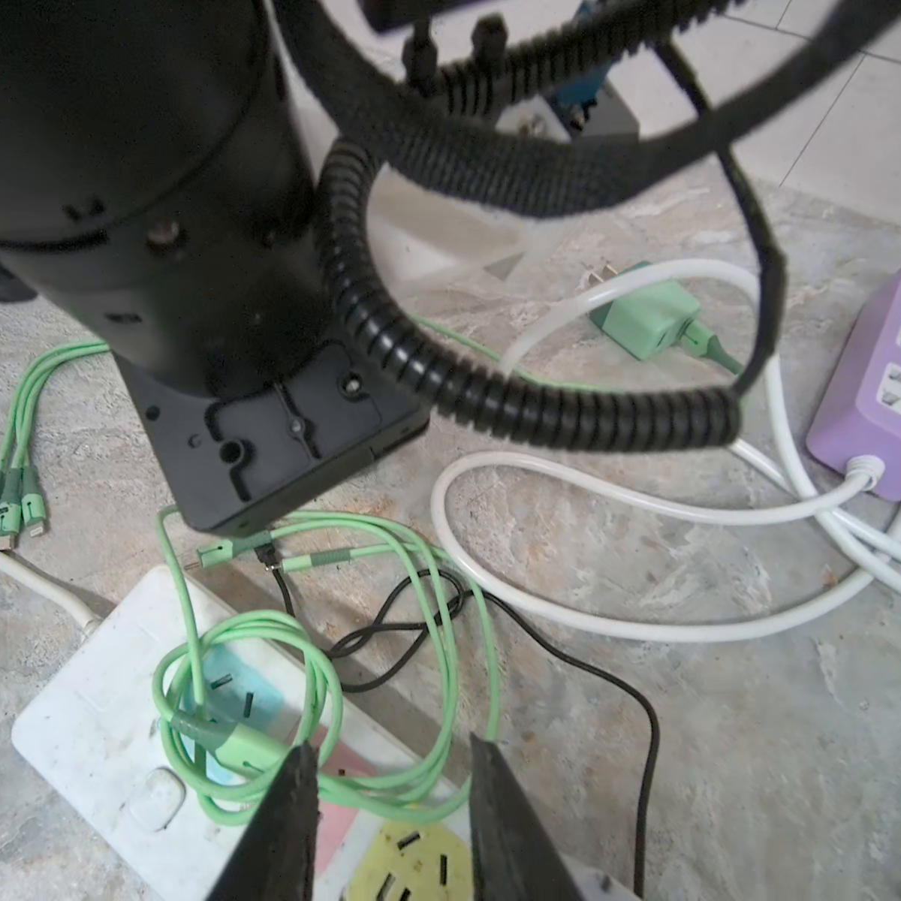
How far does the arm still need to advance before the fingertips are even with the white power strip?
Looks like 6.3 cm.
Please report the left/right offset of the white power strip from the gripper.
Best guess: 10.7 cm left.
